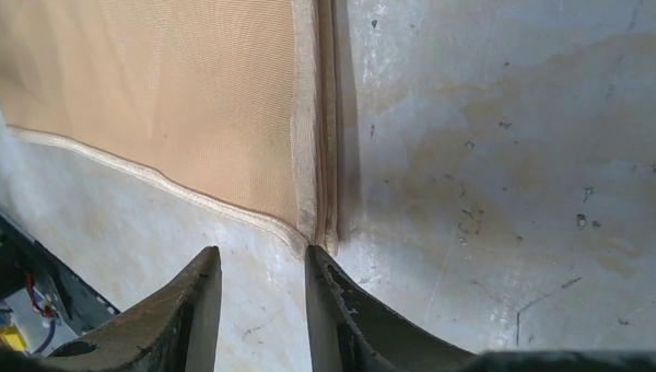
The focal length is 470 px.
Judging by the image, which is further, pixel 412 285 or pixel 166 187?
pixel 166 187

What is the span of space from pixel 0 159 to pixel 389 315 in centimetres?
43.6

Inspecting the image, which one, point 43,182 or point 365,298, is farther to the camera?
point 43,182

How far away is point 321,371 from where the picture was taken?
10.6cm

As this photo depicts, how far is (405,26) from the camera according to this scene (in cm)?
11.4

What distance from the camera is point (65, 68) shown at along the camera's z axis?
0.744 feet

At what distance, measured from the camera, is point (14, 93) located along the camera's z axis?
26.8 centimetres

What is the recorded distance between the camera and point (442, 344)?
0.260ft

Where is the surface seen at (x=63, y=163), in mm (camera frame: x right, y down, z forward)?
(-178, -15, 300)

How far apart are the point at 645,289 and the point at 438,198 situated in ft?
0.158

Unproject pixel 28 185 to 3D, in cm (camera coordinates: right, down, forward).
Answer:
(-25.6, -0.1, 37.7)

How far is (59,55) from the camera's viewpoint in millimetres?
223

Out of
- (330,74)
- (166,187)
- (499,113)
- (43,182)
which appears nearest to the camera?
(499,113)

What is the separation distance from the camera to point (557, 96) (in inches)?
3.99

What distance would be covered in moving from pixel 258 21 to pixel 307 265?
7.4 cm

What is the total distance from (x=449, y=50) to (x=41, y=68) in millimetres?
228

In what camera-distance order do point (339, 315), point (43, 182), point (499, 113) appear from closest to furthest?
point (339, 315) → point (499, 113) → point (43, 182)

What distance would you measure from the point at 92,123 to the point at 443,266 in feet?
0.625

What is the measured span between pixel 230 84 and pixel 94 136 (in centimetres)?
12.4

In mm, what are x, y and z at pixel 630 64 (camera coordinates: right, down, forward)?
(54, -22, 92)

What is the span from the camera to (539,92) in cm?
10.3

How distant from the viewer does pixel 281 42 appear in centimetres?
13.6

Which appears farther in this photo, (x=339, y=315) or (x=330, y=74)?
(x=330, y=74)
